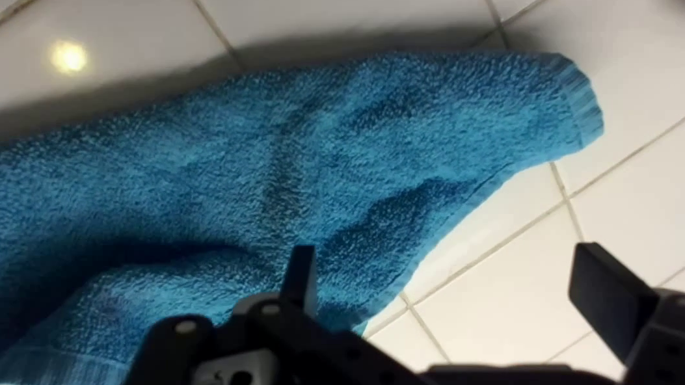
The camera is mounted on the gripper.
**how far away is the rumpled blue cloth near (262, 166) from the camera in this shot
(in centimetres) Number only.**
21

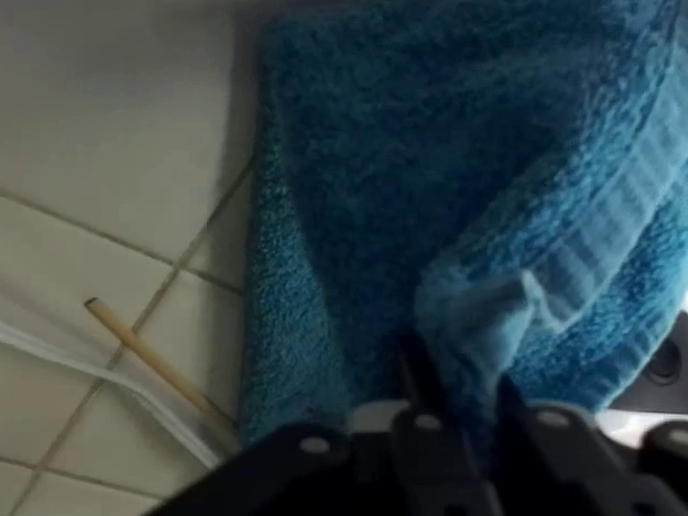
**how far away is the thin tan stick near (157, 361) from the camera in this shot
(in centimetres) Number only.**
31

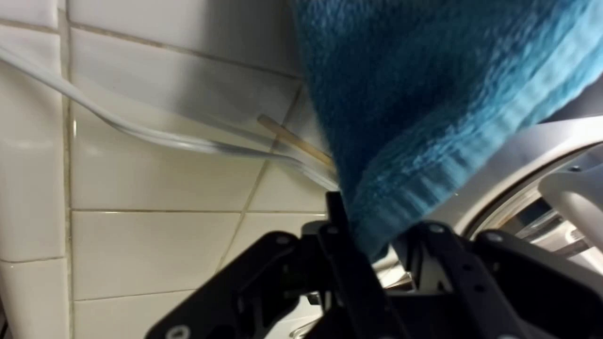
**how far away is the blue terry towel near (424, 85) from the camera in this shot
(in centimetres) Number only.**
12

